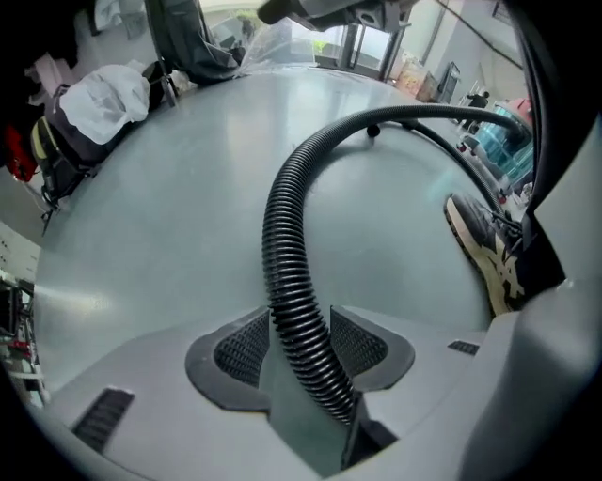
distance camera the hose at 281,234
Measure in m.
0.116
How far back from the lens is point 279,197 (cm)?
12.7
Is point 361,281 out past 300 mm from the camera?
no
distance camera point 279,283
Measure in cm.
10.6
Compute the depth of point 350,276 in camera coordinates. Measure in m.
0.136
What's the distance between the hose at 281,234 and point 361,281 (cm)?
9.3
